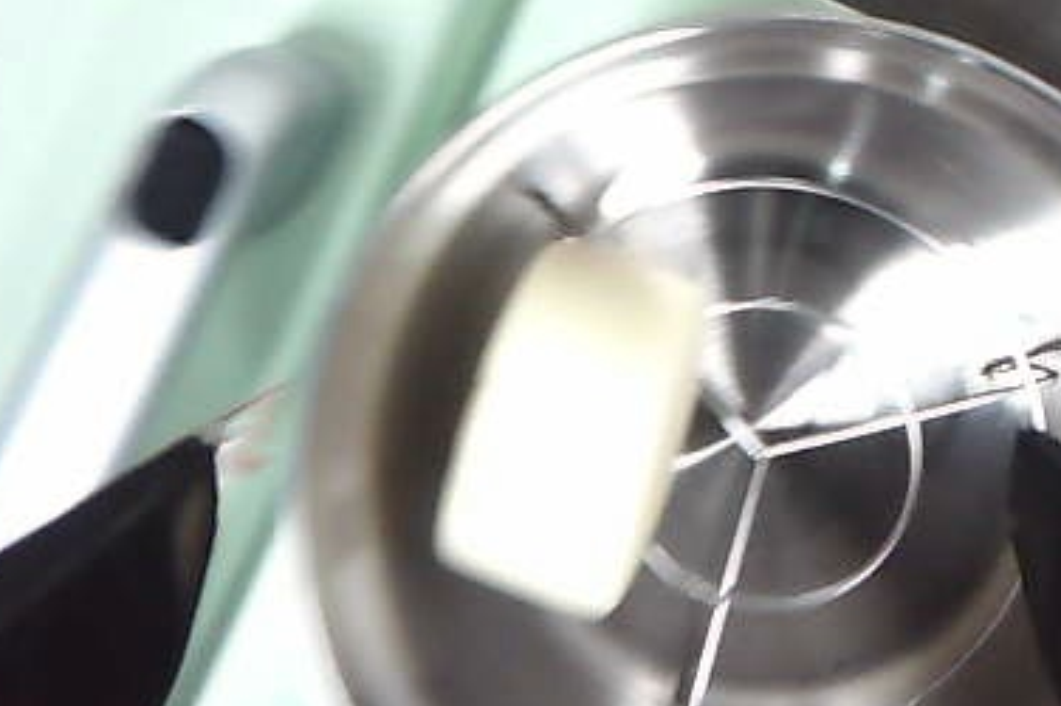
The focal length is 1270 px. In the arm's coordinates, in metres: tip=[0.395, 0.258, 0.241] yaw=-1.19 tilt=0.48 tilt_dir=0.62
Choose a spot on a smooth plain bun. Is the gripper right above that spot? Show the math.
Smooth plain bun: pixel (568, 425)
Spot straight below the gripper: (678, 400)
Gap right in the image ~ -0.018 m
Gap up in the image ~ -0.005 m
Image right, in the arm's axes = (cos(yaw), sin(yaw)) = (cos(-1.19), sin(-1.19)) = (0.372, -0.928)
Image up, in the arm's axes = (-sin(yaw), cos(yaw)) = (0.928, 0.372)
Move = gap right * image right + gap up * image up = -0.018 * (0.372, -0.928) + (-0.005) * (0.928, 0.372) = (-0.011, 0.015) m
Goal = tip + move = (0.395, 0.258) + (-0.011, 0.015) = (0.384, 0.273) m
Length of the move = sqrt((-0.011)**2 + 0.015**2) = 0.019 m
Lined up (within 0.02 m)? 0.019 < 0.02, so yes
